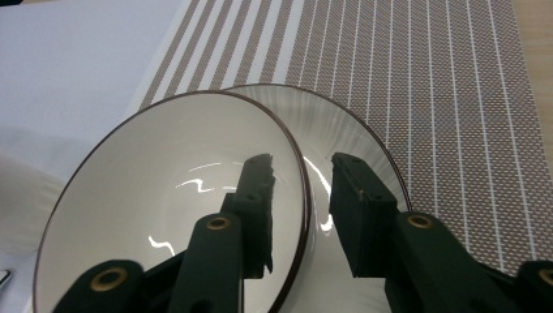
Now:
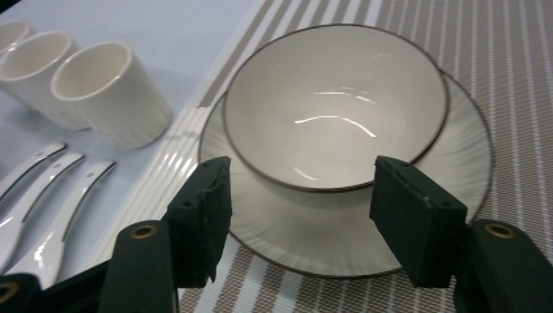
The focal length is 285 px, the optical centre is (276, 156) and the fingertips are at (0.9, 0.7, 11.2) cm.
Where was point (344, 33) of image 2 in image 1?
[217, 103]
